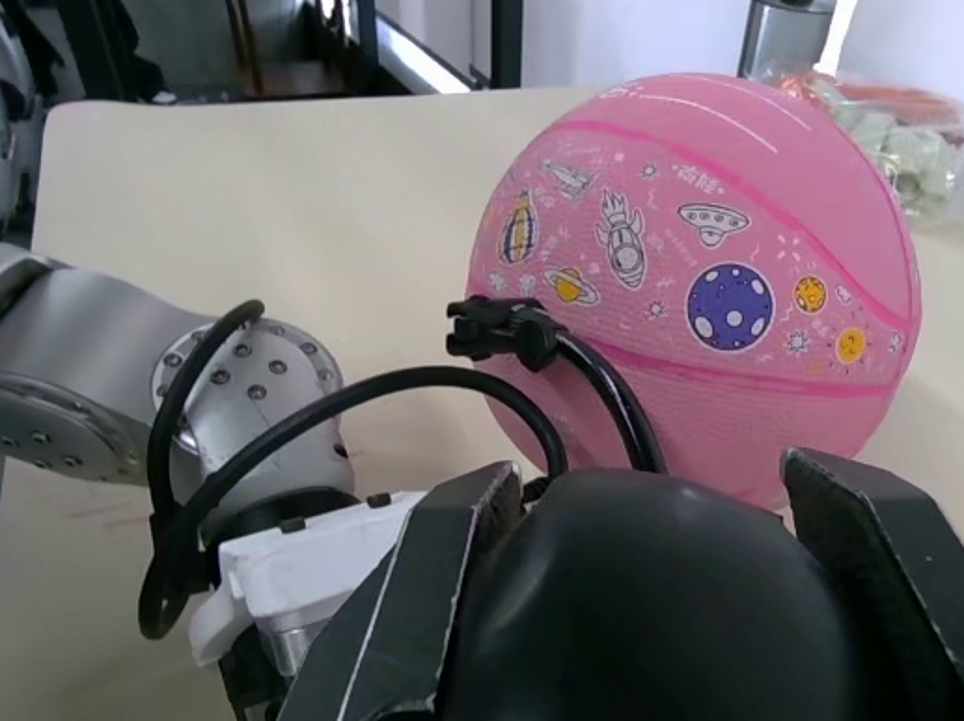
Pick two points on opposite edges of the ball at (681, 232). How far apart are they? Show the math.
Physical size ~ 15.2 cm
Edge pixels: (555, 122), (884, 411)
Size in pixels = sqrt((884 - 555)**2 + (411 - 122)**2) = 438 px
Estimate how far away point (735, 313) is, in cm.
21.5
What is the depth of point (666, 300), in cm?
21.6
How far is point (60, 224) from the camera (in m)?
0.481
